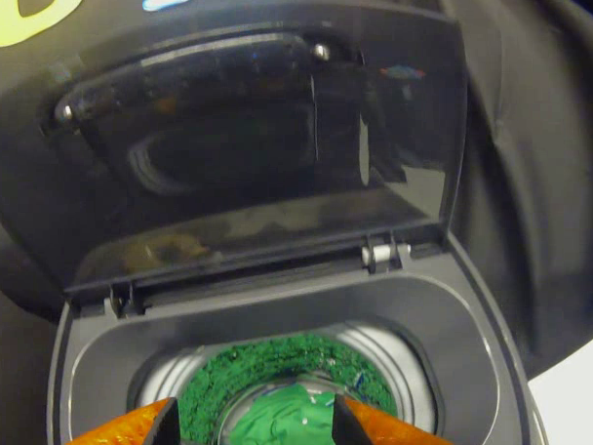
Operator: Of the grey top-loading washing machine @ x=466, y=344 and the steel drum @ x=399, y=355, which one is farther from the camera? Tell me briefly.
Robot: Probably the steel drum.
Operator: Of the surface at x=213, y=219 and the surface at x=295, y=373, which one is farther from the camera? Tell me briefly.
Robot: Probably the surface at x=295, y=373.
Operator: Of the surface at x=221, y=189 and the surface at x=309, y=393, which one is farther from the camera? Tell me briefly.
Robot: Probably the surface at x=309, y=393.
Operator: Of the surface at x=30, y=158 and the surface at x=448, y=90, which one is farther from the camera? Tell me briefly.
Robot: Probably the surface at x=448, y=90.
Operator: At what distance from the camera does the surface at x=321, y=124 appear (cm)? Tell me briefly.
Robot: Roughly 19.5 centimeters from the viewpoint.
